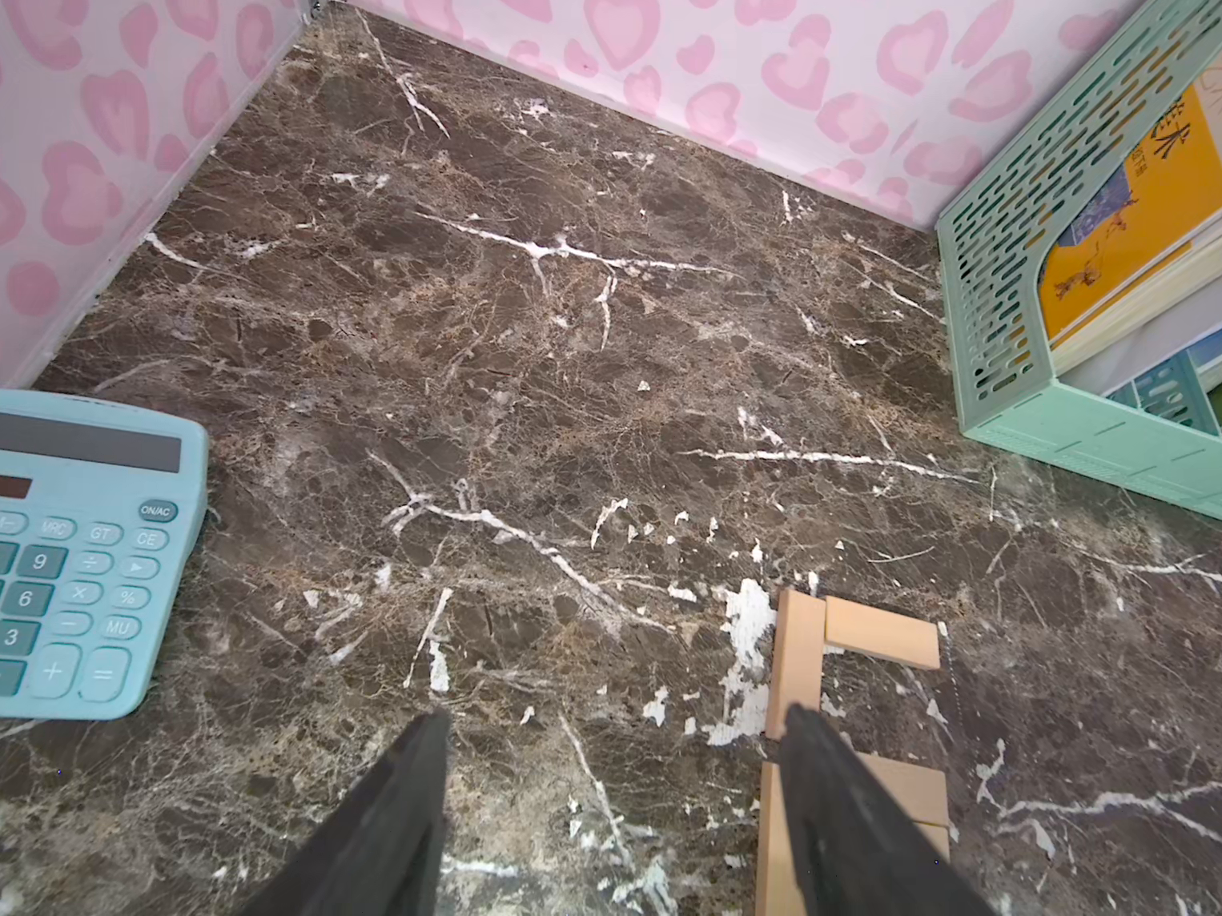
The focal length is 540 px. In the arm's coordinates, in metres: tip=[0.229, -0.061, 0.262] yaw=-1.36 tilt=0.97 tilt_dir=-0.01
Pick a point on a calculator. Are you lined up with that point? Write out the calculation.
Calculator: pixel (32, 554)
Where the gripper would land if lowered straight down: (488, 728)
Gap right in the image ≈ -0.230 m
Gap up in the image ≈ 0.073 m
Image right, in the arm's axes = (cos(yaw), sin(yaw)) = (cos(-1.36), sin(-1.36)) = (0.209, -0.978)
Image up, in the arm's axes = (-sin(yaw), cos(yaw)) = (0.978, 0.209)
Move = gap right * image right + gap up * image up = -0.230 * (0.209, -0.978) + 0.073 * (0.978, 0.209) = (0.023, 0.240) m
Target = tip + move = (0.229, -0.061) + (0.023, 0.240) = (0.252, 0.179) m
Length of the move = sqrt(0.023^2 + 0.240^2) = 0.241 m
Lined up (within 0.02 m)? 0.241 >= 0.02, so no
